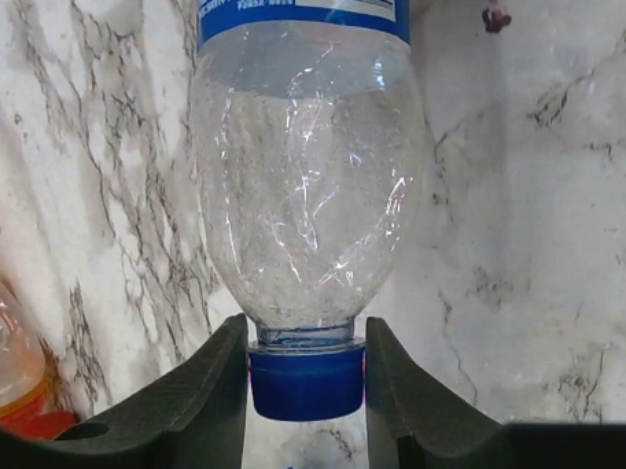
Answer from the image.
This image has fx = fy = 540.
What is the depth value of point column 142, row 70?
26.3 centimeters
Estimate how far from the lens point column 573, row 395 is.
17.1 centimeters
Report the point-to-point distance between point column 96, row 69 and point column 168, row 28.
5.4 centimeters
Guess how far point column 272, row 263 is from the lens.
12.7 centimeters
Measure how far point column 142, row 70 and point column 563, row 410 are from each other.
23.2 centimeters
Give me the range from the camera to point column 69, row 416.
32.0 centimeters
